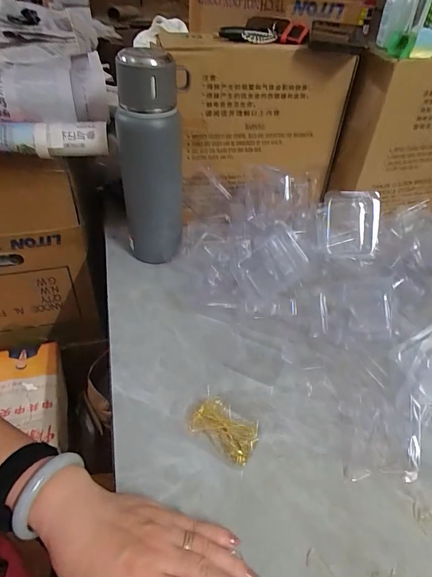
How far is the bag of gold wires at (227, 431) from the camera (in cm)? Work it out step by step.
Opposite edges: (190, 409), (253, 449)
Physical size ~ 7.6 cm
Size in pixels = sqrt((253 - 190)**2 + (449 - 409)**2) = 75 px
Focal length ~ 370 px
Depth = focal length * physical size / size in pixels = 370 * 7.6 / 75 = 37.5 cm
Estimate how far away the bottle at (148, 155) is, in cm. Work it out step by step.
Opposite edges: (147, 48), (152, 264)
Physical size ~ 29.6 cm
Size in pixels = sqrt((152 - 147)**2 + (264 - 48)**2) = 216 px
Depth = focal length * physical size / size in pixels = 370 * 29.6 / 216 = 50.7 cm
